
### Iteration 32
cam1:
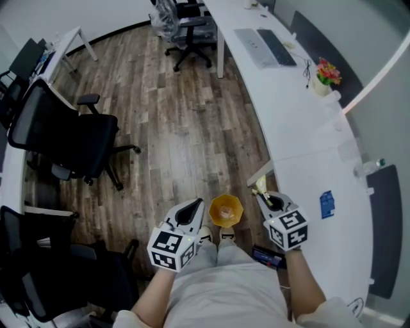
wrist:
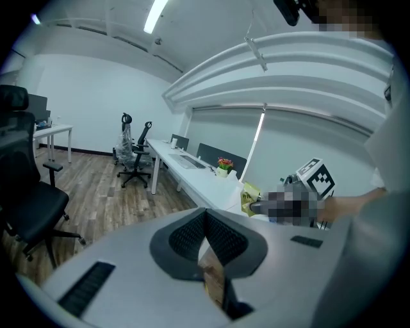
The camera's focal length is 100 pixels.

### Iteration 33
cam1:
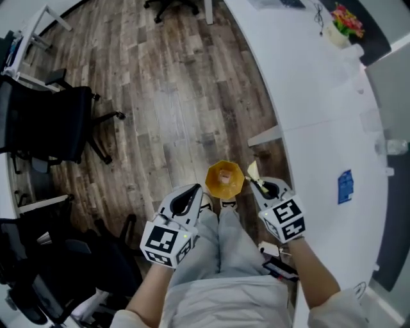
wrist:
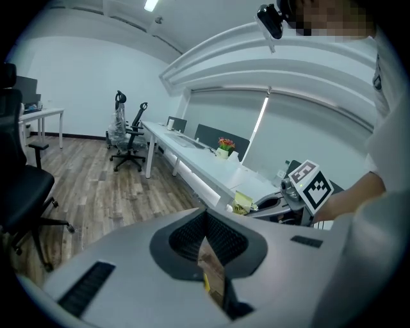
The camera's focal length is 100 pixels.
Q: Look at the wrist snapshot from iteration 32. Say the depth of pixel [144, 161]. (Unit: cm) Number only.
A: 144.7
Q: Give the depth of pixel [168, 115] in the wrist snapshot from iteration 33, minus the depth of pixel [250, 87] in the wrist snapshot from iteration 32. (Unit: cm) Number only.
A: 138.1
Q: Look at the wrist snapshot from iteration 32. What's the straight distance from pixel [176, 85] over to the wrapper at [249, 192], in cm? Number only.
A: 234.6
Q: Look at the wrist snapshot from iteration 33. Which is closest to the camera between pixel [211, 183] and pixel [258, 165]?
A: pixel [211, 183]
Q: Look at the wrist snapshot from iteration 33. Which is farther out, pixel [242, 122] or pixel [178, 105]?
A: pixel [178, 105]
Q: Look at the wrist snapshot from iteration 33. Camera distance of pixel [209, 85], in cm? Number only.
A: 154.7
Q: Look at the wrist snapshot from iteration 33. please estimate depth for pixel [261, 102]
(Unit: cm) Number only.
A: 104.2
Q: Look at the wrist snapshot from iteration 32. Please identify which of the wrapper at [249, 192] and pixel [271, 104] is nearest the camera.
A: wrapper at [249, 192]
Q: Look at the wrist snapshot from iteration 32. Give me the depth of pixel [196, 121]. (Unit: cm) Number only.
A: 219.6
